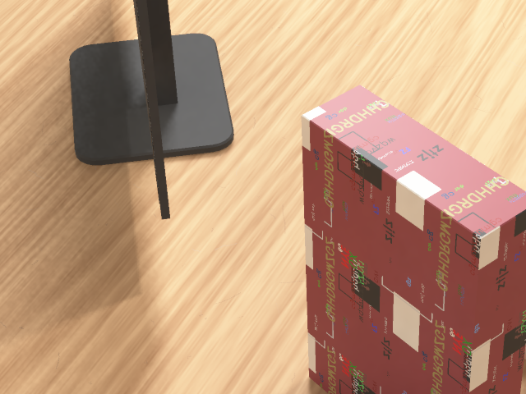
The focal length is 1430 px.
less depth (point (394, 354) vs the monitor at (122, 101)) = point (394, 354)
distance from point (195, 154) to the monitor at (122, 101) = 0.12 m
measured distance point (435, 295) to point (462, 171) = 0.09 m
